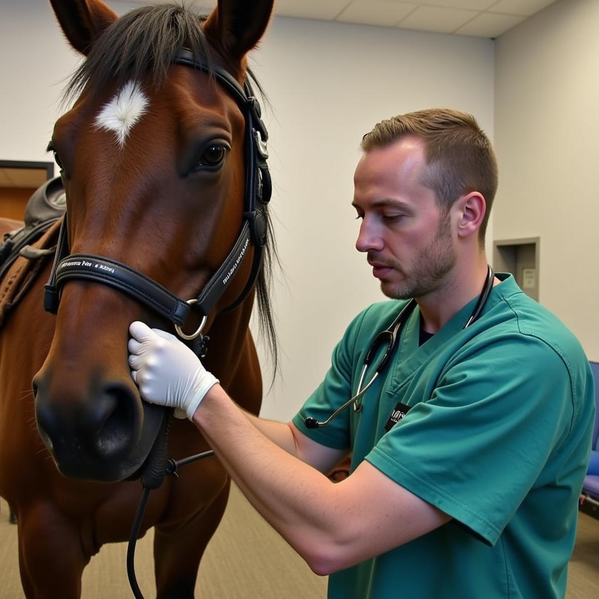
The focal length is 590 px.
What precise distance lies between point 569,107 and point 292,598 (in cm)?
363

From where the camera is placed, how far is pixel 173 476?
4.05ft

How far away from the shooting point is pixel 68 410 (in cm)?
72

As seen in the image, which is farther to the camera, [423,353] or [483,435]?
[423,353]

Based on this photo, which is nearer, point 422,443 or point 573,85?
point 422,443

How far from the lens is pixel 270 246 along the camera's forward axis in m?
1.40

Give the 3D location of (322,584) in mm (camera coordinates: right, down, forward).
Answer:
(99, 1220, 2519)

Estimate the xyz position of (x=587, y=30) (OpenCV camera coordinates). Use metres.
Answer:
(1.94, -1.81, 3.94)

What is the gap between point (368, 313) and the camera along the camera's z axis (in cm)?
136

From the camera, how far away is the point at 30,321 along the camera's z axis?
1260mm

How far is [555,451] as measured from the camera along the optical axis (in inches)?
36.5

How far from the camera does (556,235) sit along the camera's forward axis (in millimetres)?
4247

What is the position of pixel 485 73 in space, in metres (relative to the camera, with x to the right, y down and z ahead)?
(1.58, -1.92, 4.96)

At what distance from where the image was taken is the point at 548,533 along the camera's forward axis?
95cm

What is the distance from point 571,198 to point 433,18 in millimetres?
1773

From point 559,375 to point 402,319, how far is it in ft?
1.26

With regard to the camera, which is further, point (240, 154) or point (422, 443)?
point (240, 154)

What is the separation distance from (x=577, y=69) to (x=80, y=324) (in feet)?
13.9

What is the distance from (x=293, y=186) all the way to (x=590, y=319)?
7.63 ft

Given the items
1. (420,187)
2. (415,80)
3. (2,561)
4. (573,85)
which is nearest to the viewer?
(420,187)

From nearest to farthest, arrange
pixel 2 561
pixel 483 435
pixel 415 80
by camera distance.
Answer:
pixel 483 435 → pixel 2 561 → pixel 415 80

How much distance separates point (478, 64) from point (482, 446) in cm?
483

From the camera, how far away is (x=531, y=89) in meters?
4.51
